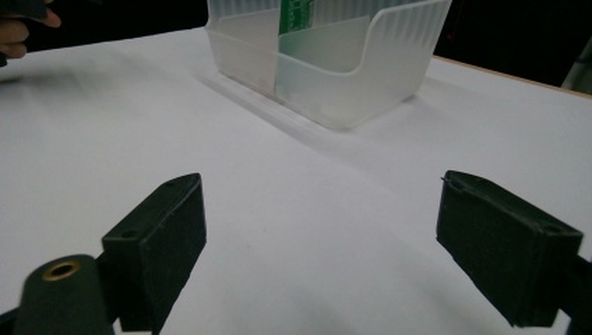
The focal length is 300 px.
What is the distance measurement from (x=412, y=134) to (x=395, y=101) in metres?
0.046

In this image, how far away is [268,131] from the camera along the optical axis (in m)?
0.262

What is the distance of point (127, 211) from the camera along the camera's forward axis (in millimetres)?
185

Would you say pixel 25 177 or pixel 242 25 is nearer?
pixel 25 177

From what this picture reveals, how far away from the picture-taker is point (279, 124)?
27.0cm

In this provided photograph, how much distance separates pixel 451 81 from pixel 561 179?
0.176 metres

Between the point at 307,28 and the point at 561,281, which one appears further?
the point at 307,28

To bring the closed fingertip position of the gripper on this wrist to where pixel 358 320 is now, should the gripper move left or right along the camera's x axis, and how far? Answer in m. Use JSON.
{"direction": "right", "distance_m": 0.019}

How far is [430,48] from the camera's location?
275 millimetres

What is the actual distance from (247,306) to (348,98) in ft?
0.536

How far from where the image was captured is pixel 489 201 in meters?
0.077

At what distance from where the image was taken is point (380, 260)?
6.27 inches

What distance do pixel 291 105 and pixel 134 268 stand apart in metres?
0.239

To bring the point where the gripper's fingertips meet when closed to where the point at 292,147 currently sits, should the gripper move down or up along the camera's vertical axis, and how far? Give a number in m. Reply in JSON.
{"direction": "up", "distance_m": 0.022}

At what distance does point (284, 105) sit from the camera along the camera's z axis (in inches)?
11.65

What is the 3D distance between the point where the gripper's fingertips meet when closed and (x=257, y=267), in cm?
6.8

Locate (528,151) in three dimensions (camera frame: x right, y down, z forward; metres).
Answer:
(0.183, -0.012, 0.237)

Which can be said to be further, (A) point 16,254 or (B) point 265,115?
(B) point 265,115

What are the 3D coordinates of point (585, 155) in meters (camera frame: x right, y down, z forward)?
(0.224, -0.009, 0.232)

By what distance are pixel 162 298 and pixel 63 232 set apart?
0.476ft

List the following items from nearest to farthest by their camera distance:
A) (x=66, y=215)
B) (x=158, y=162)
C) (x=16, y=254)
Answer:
(x=16, y=254), (x=66, y=215), (x=158, y=162)

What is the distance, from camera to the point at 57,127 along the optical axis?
264mm

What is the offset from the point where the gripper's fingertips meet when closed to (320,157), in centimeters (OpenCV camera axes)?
(1.0, -1.4, 12.0)

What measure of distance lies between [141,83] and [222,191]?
22.3 centimetres

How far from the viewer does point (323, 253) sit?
162 mm

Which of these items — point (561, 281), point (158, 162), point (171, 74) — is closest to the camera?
point (561, 281)

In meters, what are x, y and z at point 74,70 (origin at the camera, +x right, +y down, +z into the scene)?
(-0.273, -0.120, 0.372)
